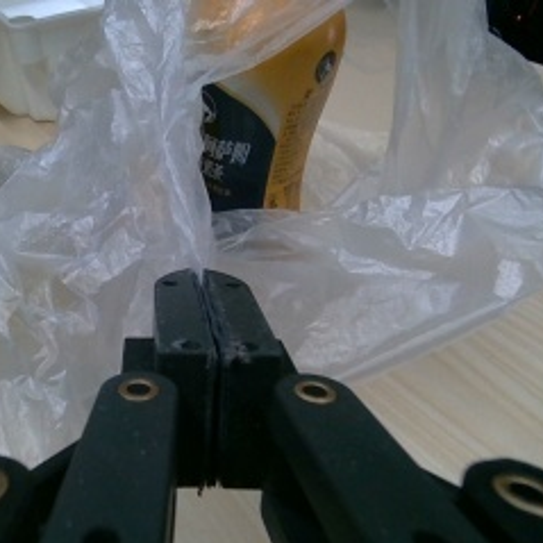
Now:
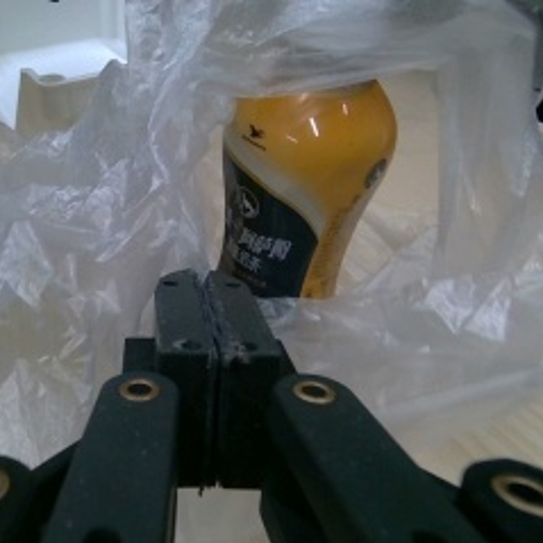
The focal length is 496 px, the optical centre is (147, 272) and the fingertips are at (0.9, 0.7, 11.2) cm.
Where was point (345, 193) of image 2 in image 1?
[297, 87]
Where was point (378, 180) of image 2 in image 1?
[330, 75]
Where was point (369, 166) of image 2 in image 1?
[318, 59]
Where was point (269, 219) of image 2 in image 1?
[227, 121]
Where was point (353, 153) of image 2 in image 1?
[302, 46]
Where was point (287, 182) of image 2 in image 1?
[240, 80]
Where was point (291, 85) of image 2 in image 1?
out of view
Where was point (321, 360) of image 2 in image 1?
[279, 279]
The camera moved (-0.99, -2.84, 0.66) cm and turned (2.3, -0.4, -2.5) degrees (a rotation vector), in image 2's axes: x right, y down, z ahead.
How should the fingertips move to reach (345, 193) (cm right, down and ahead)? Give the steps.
Same point in image 1: (297, 87)
Lens distortion: small
With the camera's turn undone = (297, 87) rotated by (-2.3, 0.4, 2.5) degrees = (306, 116)
Shift in y = 116 − 193 = -77 px
Pixels from centre = 116 − 272 = -156 px
Depth = (focal length × move down − pixels from centre × move ahead) ÷ shift = (496 × (-2.84) − (-156) × 0.66) ÷ (-77) = (-1408.64 − (-102.96)) ÷ (-77) = -1305.68 ÷ (-77) = 17.0 cm
Right of the camera = (x − centre x) × depth ÷ focal length = (345 − 147) × 17.0 ÷ 496 = 6.8 cm
Down from the camera = (y − centre y) × depth ÷ focal length = (193 − 272) × 17.0 ÷ 496 = -2.7 cm
From the fingertips = (right, down, depth) − fingertips = (6.8, -2.7, 17.0) − (0.9, 0.7, 11.2) = (5.9, -3.4, 5.8) cm
Between the fingers? no
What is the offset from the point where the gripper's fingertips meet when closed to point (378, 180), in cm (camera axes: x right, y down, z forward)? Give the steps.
Same point in image 1: (330, 75)
Lens distortion: small
With the camera's turn undone = (330, 75) rotated by (-2.3, 0.4, 2.5) degrees = (339, 105)
Shift in y = 105 − 180 = -75 px
Pixels from centre = 105 − 272 = -167 px
Depth = (focal length × move down − pixels from centre × move ahead) ÷ shift = (496 × (-2.84) − (-167) × 0.66) ÷ (-75) = (-1408.64 − (-110.22)) ÷ (-75) = -1298.42 ÷ (-75) = 17.3 cm
Right of the camera = (x − centre x) × depth ÷ focal length = (378 − 147) × 17.3 ÷ 496 = 8.1 cm
Down from the camera = (y − centre y) × depth ÷ focal length = (180 − 272) × 17.3 ÷ 496 = -3.2 cm
From the fingertips = (right, down, depth) − fingertips = (8.1, -3.2, 17.3) − (0.9, 0.7, 11.2) = (7.2, -3.9, 6.1) cm
Between the fingers? no
